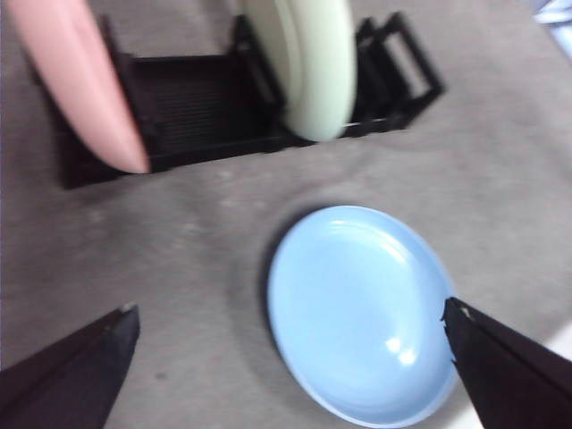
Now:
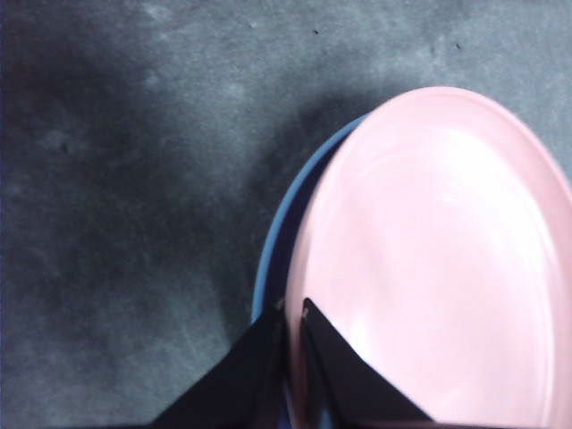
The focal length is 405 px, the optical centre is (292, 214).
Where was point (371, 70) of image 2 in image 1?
[322, 192]
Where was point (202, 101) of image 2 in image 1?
[245, 210]
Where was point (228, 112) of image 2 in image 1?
[256, 214]
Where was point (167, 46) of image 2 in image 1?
[230, 188]
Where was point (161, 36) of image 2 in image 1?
[228, 184]
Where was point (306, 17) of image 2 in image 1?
[290, 171]
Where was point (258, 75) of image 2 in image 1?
[269, 198]
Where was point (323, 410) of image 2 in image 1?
on the gripper
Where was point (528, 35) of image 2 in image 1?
[411, 168]
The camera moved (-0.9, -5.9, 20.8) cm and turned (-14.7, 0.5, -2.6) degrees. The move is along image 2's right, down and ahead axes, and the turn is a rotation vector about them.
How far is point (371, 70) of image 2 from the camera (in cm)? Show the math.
Same point in image 1: (322, 192)
Lens distortion: small
Corrected for the turn = (322, 192) rotated by (14.7, -0.5, 2.6) degrees = (323, 85)
Disparity in x = 323 - 371 = -48 px
Pixels from centre = 323 - 292 = 31 px
Depth = (focal length * move right - pixels from centre * move ahead) / disparity = (405 * (-0.9) - 31 * 20.8) / (-48) = (-364.5 - 644.8) / (-48) = -1009.3 / (-48) = 21.0 cm
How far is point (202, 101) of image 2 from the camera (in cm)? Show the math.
Same point in image 1: (245, 210)
Lens distortion: small
Corrected for the turn = (245, 210) rotated by (14.7, -0.5, 2.6) degrees = (242, 101)
Disparity in x = 242 - 202 = 40 px
Pixels from centre = 242 - 292 = -50 px
Depth = (focal length * move right - pixels from centre * move ahead) / disparity = (405 * (-0.9) - (-50) * 20.8) / 40 = (-364.5 - (-1040)) / 40 = 675.5 / 40 = 16.9 cm
